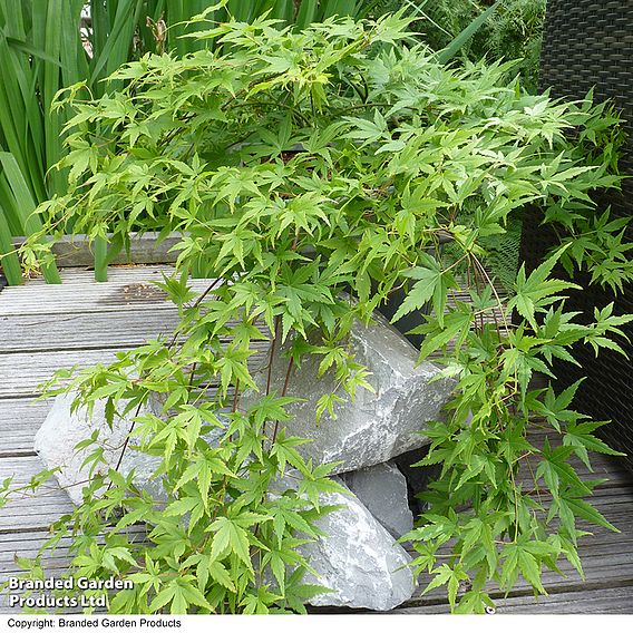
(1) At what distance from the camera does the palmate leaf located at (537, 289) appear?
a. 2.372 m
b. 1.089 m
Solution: b.
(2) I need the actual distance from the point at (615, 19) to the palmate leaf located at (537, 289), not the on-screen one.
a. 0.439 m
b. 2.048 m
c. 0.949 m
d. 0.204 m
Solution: a.
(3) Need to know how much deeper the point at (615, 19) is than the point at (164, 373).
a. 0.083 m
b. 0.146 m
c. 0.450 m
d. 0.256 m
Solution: d.
